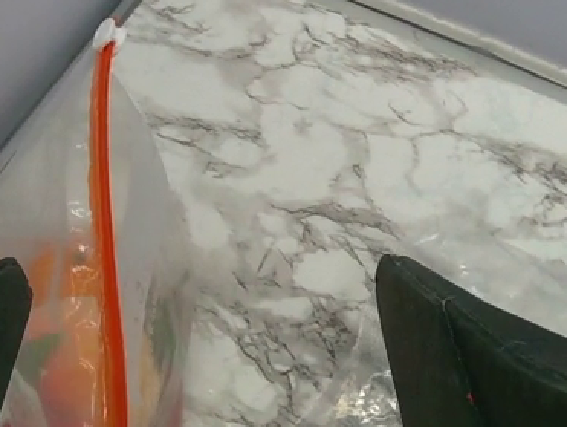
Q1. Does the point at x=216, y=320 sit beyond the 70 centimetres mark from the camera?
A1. No.

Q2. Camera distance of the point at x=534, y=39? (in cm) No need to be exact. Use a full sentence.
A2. Relative to the camera, the point at x=534, y=39 sits at a depth of 57 centimetres.

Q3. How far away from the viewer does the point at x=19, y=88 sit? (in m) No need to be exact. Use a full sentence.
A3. Looking through the camera, the point at x=19, y=88 is about 0.48 metres away.

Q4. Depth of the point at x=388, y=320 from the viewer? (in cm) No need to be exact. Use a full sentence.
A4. The point at x=388, y=320 sits 15 centimetres from the camera.

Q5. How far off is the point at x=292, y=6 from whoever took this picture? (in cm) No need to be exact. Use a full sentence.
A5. The z-distance from the camera to the point at x=292, y=6 is 57 centimetres.

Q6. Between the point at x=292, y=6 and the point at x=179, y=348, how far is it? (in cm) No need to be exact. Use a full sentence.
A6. As the crow flies, the point at x=179, y=348 to the point at x=292, y=6 is 34 centimetres.

